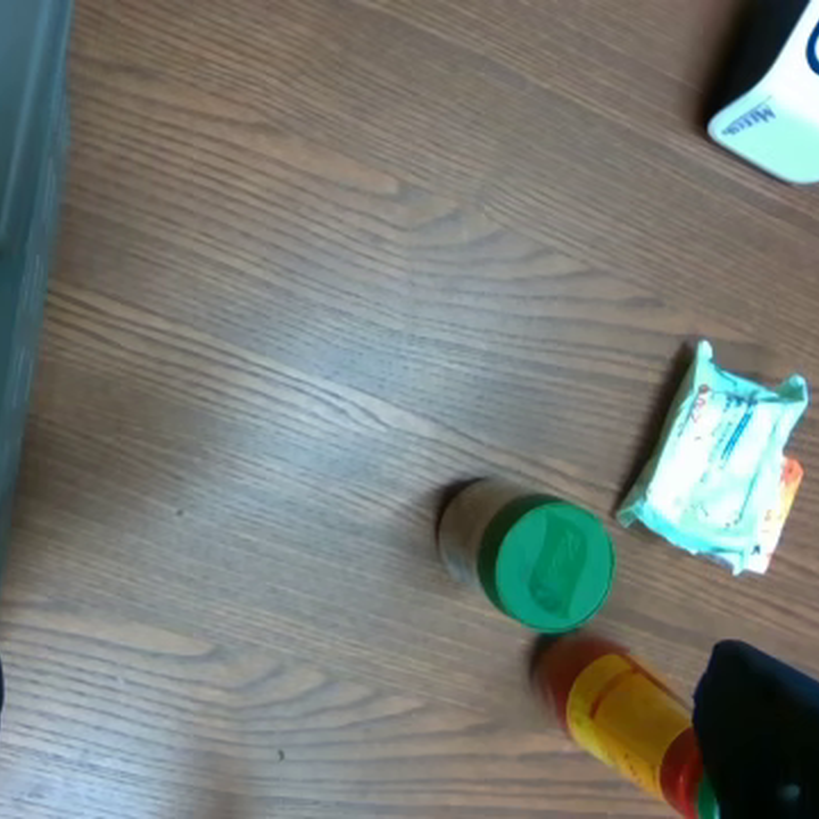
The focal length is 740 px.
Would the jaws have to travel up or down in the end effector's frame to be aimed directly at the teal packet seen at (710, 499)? Down
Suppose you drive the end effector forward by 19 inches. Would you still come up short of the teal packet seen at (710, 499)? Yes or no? No
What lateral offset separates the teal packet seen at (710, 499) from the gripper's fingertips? 222 millimetres right
